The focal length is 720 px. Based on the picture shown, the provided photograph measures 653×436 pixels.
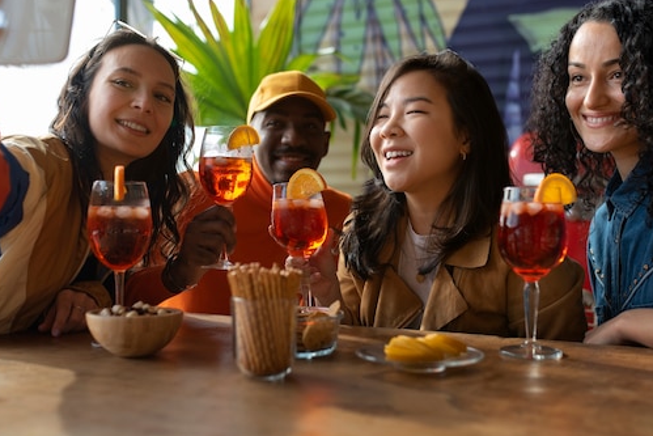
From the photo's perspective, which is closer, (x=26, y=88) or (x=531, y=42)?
(x=26, y=88)

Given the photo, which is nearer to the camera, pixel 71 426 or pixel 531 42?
pixel 71 426

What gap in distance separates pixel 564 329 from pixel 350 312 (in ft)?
2.07

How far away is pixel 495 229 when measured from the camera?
210 centimetres

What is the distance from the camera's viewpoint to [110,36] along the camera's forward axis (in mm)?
2136

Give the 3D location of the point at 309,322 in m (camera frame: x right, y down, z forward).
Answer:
(-0.03, 0.20, 1.39)

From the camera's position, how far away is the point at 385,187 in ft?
7.72

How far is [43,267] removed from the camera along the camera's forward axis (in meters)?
1.71

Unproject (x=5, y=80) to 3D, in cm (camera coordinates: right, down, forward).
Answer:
(-117, -50, 263)

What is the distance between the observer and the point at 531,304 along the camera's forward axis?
1459mm

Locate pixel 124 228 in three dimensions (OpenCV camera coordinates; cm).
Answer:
(-42, 2, 149)

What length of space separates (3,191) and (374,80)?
12.5 feet

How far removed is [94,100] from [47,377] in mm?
1042

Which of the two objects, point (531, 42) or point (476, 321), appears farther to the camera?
point (531, 42)

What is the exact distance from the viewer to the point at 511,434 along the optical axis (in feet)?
2.99

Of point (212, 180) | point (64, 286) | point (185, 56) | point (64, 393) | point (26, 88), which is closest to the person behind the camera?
point (64, 393)

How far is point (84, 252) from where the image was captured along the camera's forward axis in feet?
5.95

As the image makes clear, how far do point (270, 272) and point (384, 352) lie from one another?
0.32 m

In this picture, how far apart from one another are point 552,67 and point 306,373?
4.70 feet

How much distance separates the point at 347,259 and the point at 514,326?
54cm

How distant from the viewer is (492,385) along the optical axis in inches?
46.0

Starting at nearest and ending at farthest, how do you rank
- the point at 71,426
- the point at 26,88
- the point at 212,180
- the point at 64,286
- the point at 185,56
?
1. the point at 71,426
2. the point at 64,286
3. the point at 212,180
4. the point at 26,88
5. the point at 185,56

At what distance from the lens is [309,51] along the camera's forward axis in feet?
17.2
